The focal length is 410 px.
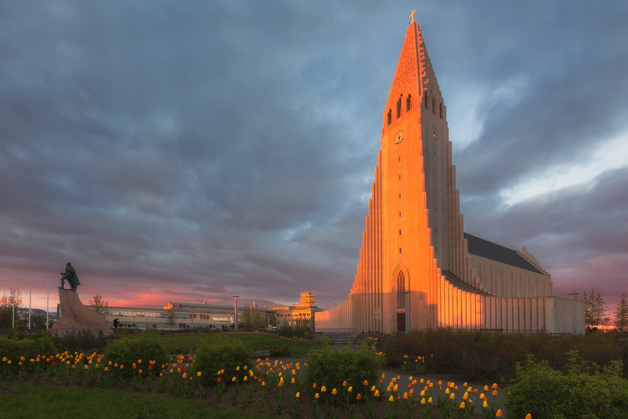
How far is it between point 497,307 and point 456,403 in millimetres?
36378

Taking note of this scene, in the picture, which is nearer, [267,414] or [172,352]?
[267,414]

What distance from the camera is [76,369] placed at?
11.7 metres

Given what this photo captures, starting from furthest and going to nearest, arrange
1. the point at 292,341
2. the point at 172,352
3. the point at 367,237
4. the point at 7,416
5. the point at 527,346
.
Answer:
1. the point at 367,237
2. the point at 292,341
3. the point at 172,352
4. the point at 527,346
5. the point at 7,416

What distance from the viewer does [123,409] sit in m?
8.73

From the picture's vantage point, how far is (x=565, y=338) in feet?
54.3

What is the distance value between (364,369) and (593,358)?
8924mm

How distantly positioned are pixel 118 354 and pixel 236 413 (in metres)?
4.66

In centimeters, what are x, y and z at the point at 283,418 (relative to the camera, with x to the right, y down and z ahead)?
(-62, 432, 844)

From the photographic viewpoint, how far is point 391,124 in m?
60.5

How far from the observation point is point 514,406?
269 inches

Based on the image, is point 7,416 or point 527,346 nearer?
point 7,416

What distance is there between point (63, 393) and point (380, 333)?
37809 mm

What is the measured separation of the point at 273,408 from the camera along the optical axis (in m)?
9.00

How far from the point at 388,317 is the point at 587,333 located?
73.6 ft

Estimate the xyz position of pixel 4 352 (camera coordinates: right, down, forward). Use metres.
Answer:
(-9.38, 4.33, 12.38)

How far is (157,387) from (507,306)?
3859 centimetres

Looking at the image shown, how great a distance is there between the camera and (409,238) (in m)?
53.2

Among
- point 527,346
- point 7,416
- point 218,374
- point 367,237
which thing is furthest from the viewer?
point 367,237

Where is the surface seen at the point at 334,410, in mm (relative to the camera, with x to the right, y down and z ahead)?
(427, 4148, 8430)

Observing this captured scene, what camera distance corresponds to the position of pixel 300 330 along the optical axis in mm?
36594

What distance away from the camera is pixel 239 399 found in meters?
9.71

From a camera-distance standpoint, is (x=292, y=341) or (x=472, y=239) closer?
(x=292, y=341)
